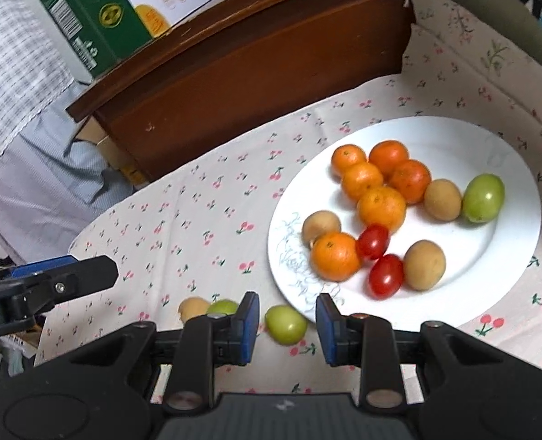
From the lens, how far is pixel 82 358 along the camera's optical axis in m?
0.068

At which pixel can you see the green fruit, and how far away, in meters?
(286, 324), 0.207 meters

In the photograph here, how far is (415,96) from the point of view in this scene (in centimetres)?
32.4

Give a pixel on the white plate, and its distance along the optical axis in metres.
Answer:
(512, 261), 0.161 metres

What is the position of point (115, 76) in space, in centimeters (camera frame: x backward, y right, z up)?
(-36.5, -19.6, 17.9)

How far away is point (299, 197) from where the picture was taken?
290mm

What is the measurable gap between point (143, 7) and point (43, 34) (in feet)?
1.678

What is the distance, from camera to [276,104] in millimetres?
411

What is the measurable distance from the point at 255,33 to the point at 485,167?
0.916 ft

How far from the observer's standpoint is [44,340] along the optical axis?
35.6cm

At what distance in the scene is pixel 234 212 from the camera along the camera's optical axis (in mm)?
337

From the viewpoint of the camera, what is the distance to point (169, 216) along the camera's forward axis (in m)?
0.391

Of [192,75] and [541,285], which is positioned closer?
[541,285]

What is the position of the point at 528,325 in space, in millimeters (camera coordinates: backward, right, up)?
(-142, 143, -59)

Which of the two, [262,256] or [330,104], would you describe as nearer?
[262,256]

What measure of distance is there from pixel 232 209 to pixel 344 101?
0.178 metres

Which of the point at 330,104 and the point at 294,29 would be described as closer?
the point at 294,29

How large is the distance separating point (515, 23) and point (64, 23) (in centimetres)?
47.0

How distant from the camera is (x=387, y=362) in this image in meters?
0.070
